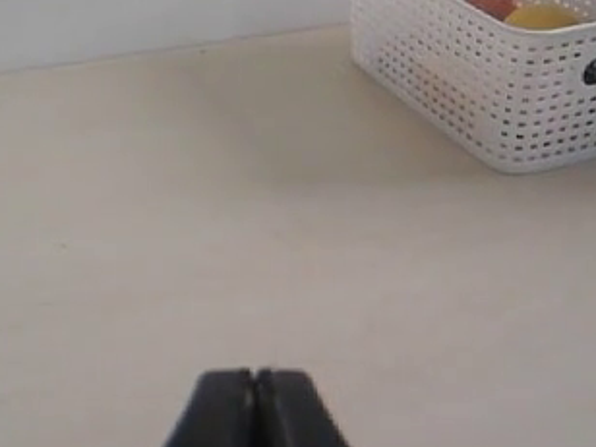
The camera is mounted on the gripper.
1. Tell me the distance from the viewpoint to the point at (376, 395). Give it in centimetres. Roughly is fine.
The point at (376, 395) sits about 40 centimetres away.
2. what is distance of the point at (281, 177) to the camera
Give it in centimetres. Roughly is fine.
54 centimetres from the camera.
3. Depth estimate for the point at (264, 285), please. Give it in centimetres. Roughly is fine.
Looks like 46 centimetres.
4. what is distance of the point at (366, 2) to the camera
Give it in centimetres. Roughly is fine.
I'd estimate 63 centimetres.
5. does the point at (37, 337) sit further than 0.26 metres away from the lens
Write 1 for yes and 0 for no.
1
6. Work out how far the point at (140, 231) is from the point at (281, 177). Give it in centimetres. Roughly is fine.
The distance is about 9 centimetres.
